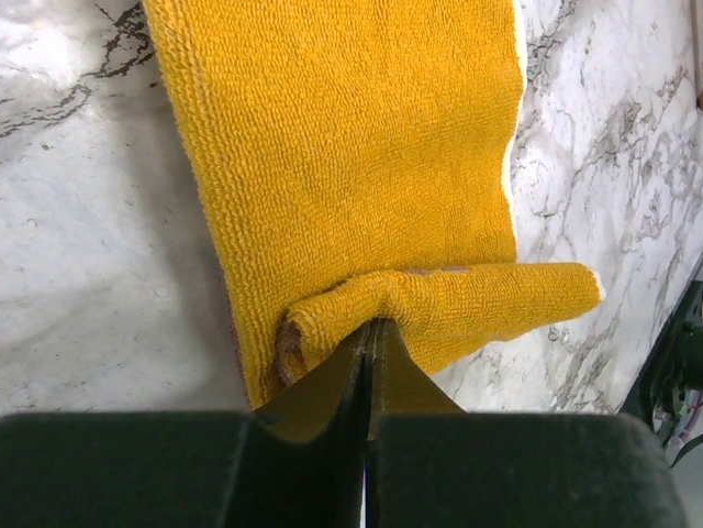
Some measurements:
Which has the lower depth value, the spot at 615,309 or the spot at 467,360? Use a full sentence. Looking at the spot at 615,309 and the spot at 467,360, what sits nearer the lens is the spot at 467,360.
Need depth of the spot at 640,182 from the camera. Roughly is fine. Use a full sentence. The photo places the spot at 640,182 at a depth of 347 mm.
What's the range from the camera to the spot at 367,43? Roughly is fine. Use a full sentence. Looking through the camera, the spot at 367,43 is about 141 mm away.
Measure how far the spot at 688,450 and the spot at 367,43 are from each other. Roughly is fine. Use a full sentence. A string stretched from the spot at 688,450 to the spot at 367,43 would measure 564 mm.
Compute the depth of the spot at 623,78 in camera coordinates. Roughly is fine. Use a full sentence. Looking through the camera, the spot at 623,78 is about 310 mm away.
